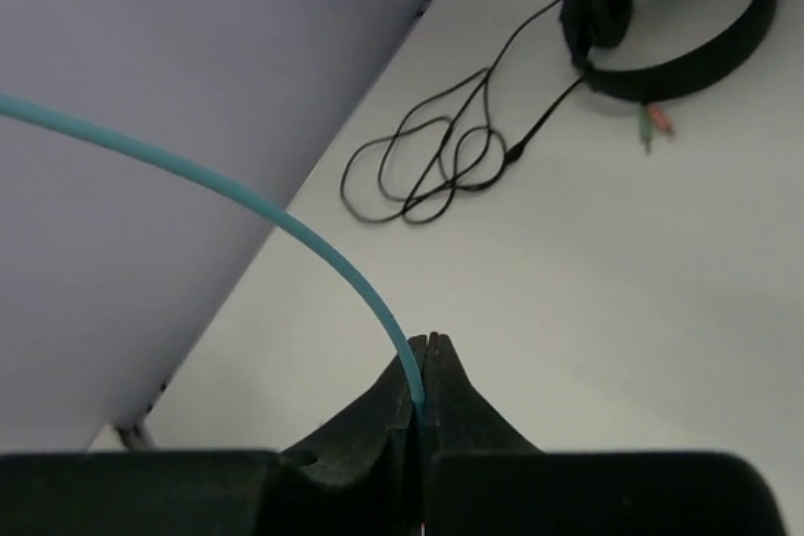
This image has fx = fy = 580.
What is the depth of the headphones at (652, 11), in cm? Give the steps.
Actual span ≈ 16.2 cm
Opposite edges: (562, 11), (775, 11)
Apparent span = 775 - 562 = 213 px
Depth = focal length × actual span / apparent span = 580 × 16.2 / 213 = 44.1 cm
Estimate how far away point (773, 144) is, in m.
0.374
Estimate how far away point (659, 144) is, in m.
0.429
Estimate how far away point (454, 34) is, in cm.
68.1
